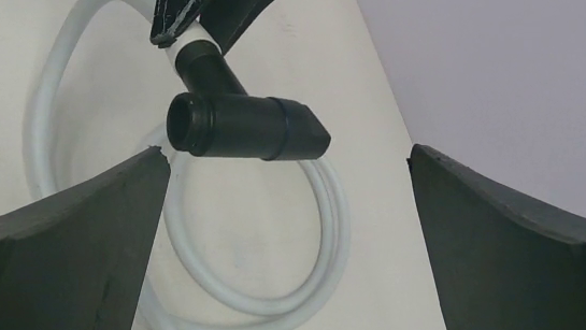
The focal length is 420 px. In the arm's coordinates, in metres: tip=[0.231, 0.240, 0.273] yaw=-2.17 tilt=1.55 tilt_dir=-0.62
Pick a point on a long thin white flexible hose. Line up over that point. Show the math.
Long thin white flexible hose: at (283, 313)
Where the gripper would land: (74, 298)
Offset right in the image ≈ 0.191 m
Offset up in the image ≈ 0.013 m (as if seen from straight overhead; perspective puts the point's pixel below the landing spot)
Image right, in the arm's axes = (cos(yaw), sin(yaw)) = (cos(-2.17), sin(-2.17)) = (-0.564, -0.826)
Image up, in the arm's axes = (-sin(yaw), cos(yaw)) = (0.826, -0.564)
Move = offset right × image right + offset up × image up = 0.191 × (-0.564, -0.826) + 0.013 × (0.826, -0.564) = (-0.097, -0.165) m
Target = tip + move = (0.231, 0.240) + (-0.097, -0.165) = (0.134, 0.075) m
Length of the move = √((-0.097)² + (-0.165)²) = 0.191 m
Lined up to begin with (within 0.02 m)? 0.191 ≥ 0.02, so no
